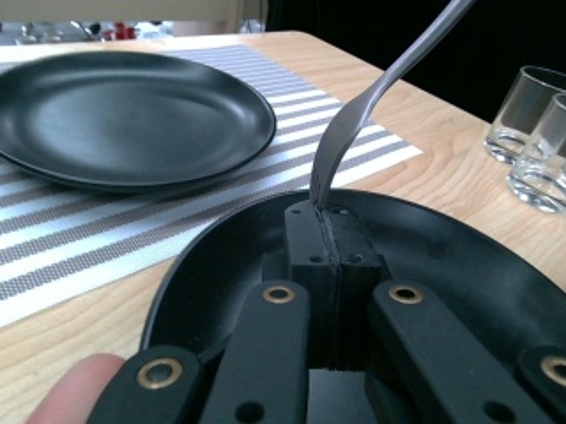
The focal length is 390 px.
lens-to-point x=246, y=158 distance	26.0 cm.
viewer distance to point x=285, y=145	34.0 cm.
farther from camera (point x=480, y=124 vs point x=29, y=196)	Point x=480, y=124.
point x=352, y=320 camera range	8.3 cm.
